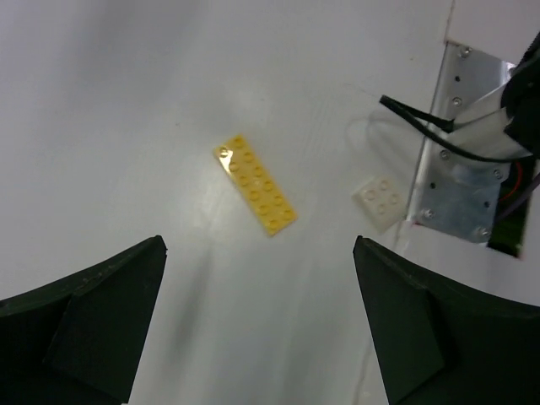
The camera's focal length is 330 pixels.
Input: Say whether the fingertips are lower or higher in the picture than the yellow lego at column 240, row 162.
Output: Lower
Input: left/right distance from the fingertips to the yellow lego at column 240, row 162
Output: Left by 2.2cm
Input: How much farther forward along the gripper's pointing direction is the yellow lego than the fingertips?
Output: Approximately 14.8cm
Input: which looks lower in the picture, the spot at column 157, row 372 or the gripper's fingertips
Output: The spot at column 157, row 372
